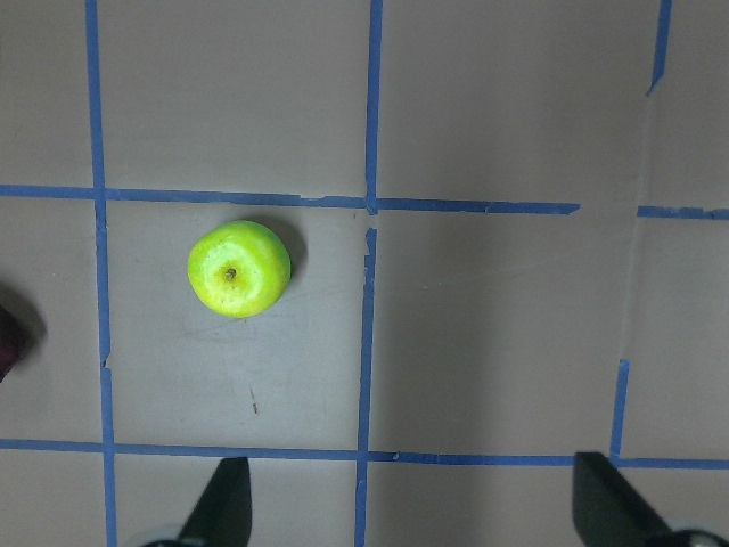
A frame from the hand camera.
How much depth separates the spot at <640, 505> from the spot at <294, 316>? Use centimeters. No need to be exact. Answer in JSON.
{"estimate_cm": 37}

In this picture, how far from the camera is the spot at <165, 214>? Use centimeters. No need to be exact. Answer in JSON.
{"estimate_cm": 47}

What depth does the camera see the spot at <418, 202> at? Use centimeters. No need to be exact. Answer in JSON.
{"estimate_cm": 47}

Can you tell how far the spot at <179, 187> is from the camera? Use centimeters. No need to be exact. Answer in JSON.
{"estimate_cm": 46}

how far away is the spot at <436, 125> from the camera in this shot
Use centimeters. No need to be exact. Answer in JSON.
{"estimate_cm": 46}

